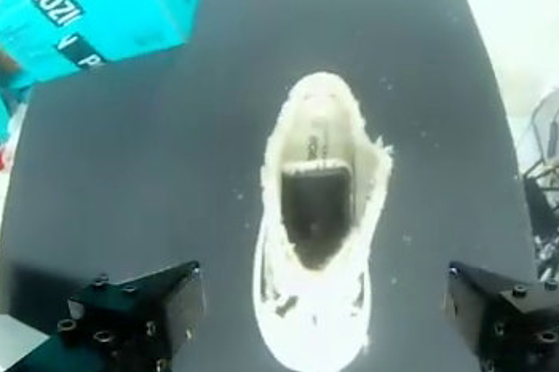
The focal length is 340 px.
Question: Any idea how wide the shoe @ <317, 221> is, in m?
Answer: 0.073 meters wide.

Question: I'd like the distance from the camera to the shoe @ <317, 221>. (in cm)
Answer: Roughly 24.5 centimeters.

